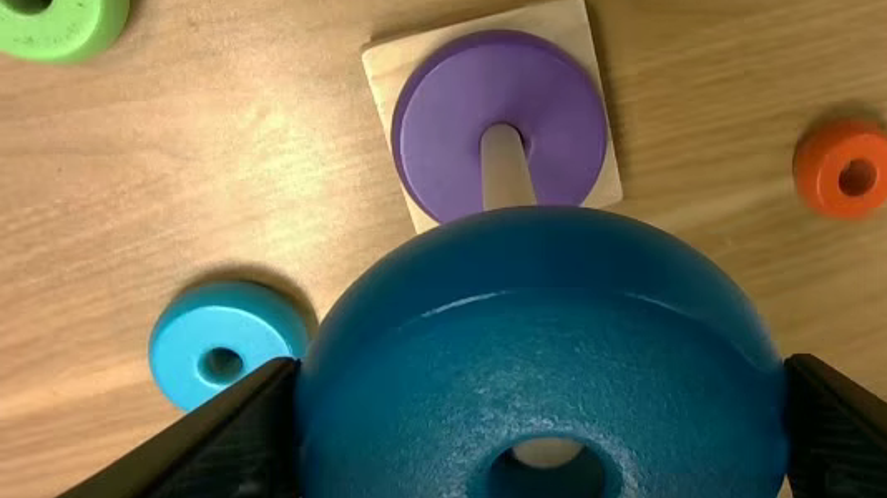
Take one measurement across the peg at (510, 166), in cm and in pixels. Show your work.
True span ≈ 1.3 cm
Endpoints: (483, 168), (527, 165)
Span in pixels = √((527 − 483)² + (168 − 165)²) = 44 px
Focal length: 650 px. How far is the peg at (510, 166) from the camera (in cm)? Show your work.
Depth = focal length × true span ÷ span in pixels = 650 × 1.3 ÷ 44 = 19.2 cm
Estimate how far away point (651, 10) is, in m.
0.260
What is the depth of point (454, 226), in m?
0.083
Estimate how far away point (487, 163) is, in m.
0.195
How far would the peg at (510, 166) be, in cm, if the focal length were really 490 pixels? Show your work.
Depth = focal length × true span ÷ span in pixels = 490 × 1.3 ÷ 44 = 14.5 cm
